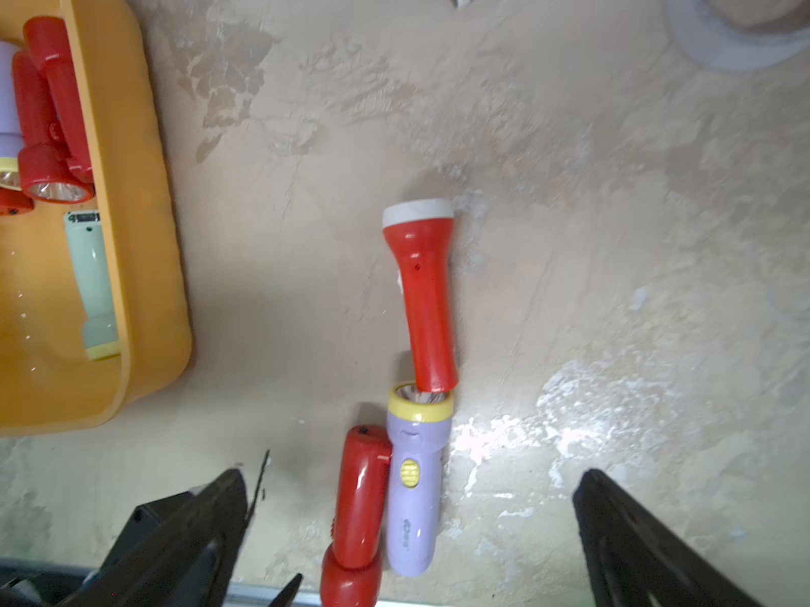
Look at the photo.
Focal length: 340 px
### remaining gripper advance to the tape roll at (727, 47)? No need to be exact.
Measured along the approach axis, the fingertips are short of the tape roll at (727, 47) by 16 cm.

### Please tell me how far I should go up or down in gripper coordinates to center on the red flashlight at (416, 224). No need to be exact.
The TCP, moving up or down in the gripper's own frame to center on the red flashlight at (416, 224), needs to go 3 cm up.

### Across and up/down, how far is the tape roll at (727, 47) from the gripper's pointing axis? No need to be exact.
The in-plane displacement from the gripper axis to the tape roll at (727, 47) amounts to 17 cm right and 12 cm up.

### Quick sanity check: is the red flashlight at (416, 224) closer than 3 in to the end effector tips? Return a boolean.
false

